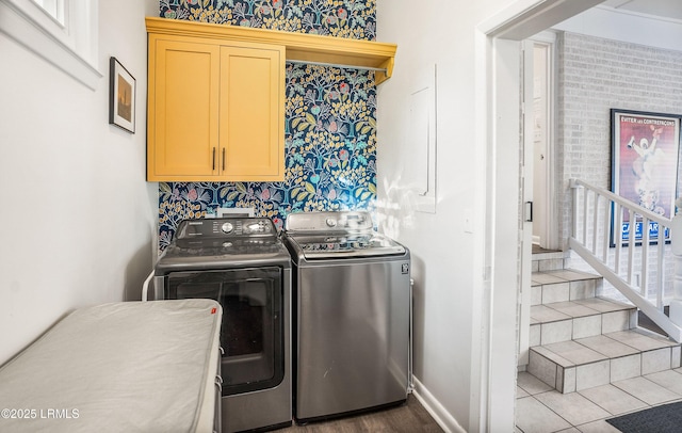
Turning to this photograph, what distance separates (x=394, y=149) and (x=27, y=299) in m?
2.22

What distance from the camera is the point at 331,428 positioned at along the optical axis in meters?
2.01

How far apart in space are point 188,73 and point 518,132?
1.95m

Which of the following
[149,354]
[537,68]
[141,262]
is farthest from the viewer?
[537,68]

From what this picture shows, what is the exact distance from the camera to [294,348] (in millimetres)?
2025

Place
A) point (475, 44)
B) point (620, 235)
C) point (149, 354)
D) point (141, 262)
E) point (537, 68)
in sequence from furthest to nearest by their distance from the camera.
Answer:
point (537, 68)
point (620, 235)
point (141, 262)
point (475, 44)
point (149, 354)

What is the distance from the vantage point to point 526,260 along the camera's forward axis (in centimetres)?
254

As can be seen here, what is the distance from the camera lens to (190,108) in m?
2.23

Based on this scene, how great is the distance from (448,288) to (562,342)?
145 centimetres

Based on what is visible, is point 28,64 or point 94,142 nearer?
point 28,64

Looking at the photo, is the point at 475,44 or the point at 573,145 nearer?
the point at 475,44

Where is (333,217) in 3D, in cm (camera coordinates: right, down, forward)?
(-6, 0, 268)

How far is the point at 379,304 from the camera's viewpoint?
6.82 feet

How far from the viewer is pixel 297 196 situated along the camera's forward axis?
278cm

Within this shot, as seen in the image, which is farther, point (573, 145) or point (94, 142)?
point (573, 145)

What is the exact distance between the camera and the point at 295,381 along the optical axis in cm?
205

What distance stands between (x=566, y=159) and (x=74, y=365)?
156 inches

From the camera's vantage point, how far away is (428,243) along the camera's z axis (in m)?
2.19

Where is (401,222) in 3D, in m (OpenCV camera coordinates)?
(0.44, 0.04, 2.57)

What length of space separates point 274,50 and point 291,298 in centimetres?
163

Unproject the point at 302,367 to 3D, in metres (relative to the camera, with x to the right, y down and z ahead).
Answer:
(-0.22, 0.85, 1.98)

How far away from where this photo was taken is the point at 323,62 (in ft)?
8.86

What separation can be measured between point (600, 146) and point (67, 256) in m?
4.36
